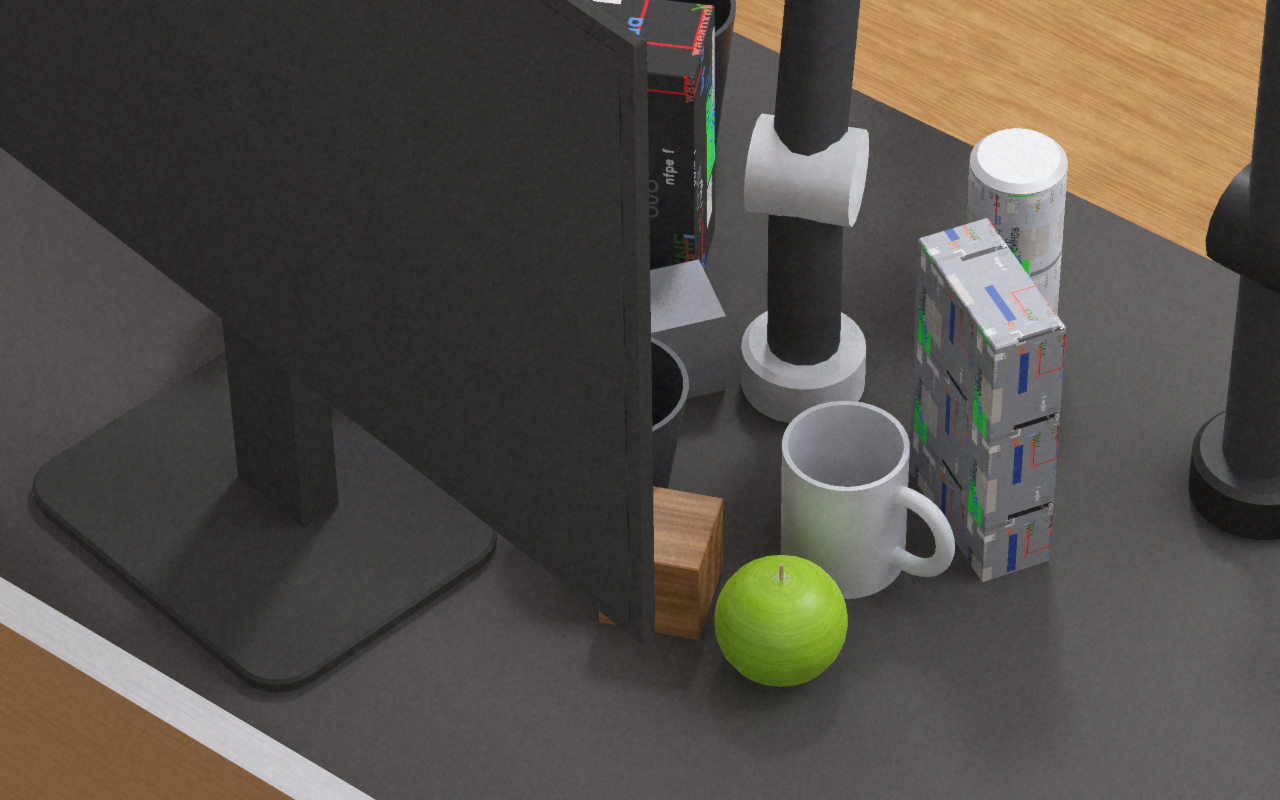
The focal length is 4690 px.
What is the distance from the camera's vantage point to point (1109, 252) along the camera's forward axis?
268.4 centimetres

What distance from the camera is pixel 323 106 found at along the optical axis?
224.6 centimetres

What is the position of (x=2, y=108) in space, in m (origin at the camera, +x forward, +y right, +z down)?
(2.517, -0.342, -0.156)

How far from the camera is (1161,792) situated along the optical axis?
7.852 feet

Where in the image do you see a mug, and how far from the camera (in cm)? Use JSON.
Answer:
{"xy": [854, 498], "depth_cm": 243.9}

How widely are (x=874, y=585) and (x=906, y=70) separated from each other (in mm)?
1504

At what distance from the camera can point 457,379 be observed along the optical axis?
2282mm

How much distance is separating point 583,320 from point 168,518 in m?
0.443

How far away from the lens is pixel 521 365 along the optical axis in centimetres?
222.7

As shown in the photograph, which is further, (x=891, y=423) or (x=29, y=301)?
(x=29, y=301)

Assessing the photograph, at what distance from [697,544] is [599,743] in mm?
117

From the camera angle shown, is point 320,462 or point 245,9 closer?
point 245,9

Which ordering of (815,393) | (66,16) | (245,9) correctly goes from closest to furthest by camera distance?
(245,9) < (66,16) < (815,393)

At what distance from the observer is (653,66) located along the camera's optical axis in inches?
100.30

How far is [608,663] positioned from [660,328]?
0.205 m

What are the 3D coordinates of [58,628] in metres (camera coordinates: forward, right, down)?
(2.034, -0.252, 0.099)

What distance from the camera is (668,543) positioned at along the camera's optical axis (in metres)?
2.448

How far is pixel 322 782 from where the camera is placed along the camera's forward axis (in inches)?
77.52
